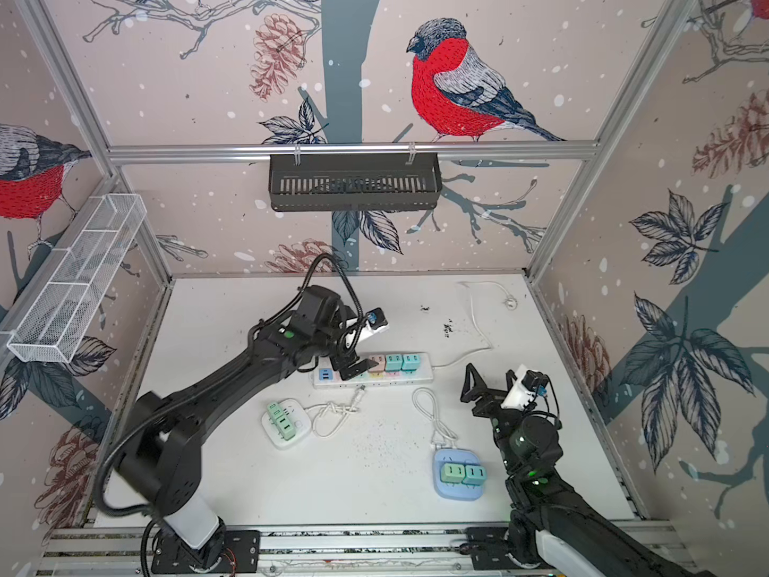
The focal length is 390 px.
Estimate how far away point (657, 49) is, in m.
0.766
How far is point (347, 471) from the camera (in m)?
0.865
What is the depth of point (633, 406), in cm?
85.3
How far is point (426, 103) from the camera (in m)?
0.897
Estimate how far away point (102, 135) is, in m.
0.912
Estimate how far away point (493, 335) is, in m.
1.080
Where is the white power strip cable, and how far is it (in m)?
(469, 334), 1.083 m
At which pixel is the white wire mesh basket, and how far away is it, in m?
(69, 288), 0.778 m
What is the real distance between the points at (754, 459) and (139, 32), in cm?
132.9
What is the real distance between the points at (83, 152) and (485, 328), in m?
1.115
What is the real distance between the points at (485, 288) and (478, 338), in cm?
18.7
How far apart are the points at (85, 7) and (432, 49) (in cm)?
68.9
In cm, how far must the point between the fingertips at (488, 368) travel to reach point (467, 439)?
18.5
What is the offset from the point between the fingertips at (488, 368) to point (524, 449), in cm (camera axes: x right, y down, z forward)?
-1.8, 10.3, -18.4
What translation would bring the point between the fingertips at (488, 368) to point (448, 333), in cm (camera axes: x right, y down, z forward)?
-0.4, -5.5, 26.4
